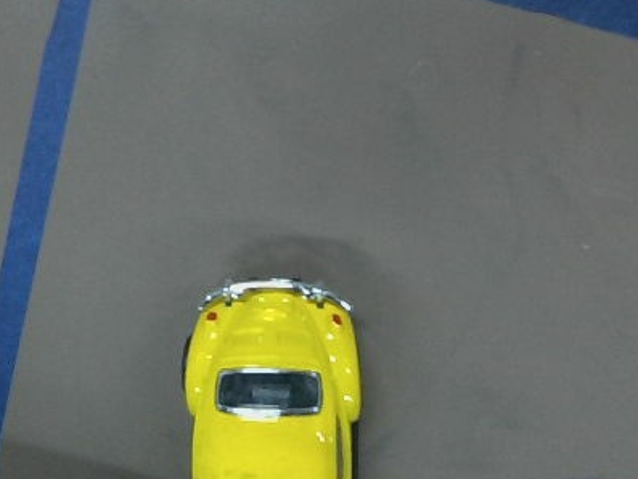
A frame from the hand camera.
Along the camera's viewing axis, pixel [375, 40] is 7.9 inches out.
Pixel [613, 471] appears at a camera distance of 8.6 inches.
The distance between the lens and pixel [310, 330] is 7.6 inches.
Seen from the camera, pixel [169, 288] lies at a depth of 8.4 inches.
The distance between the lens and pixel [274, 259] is 8.4 inches.
